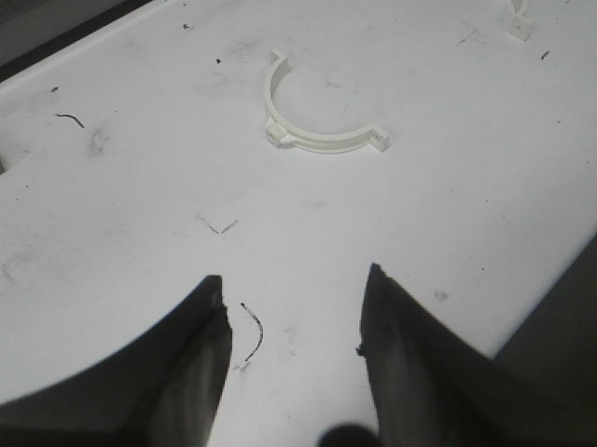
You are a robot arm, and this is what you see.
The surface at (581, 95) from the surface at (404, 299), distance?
437 mm

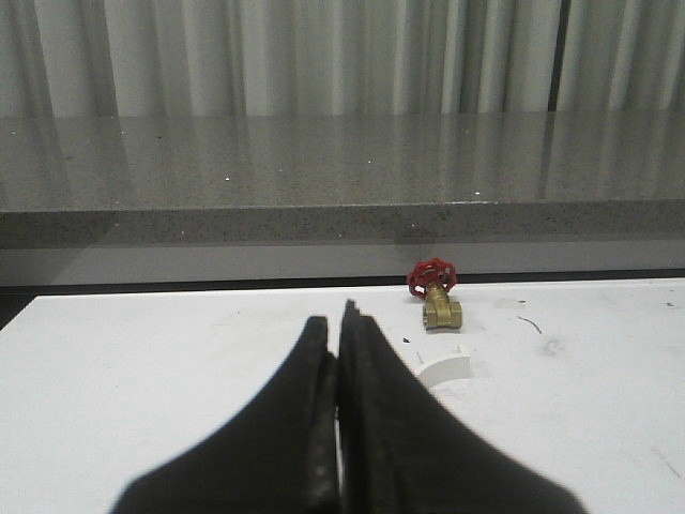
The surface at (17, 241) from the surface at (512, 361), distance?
509 mm

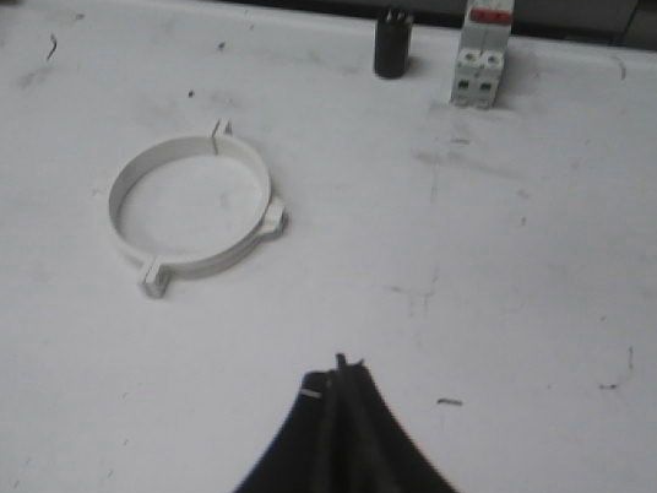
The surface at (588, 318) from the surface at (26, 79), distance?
502 mm

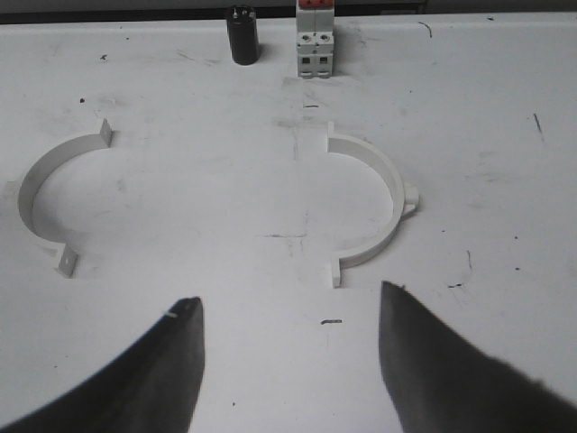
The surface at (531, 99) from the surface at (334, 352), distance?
307 mm

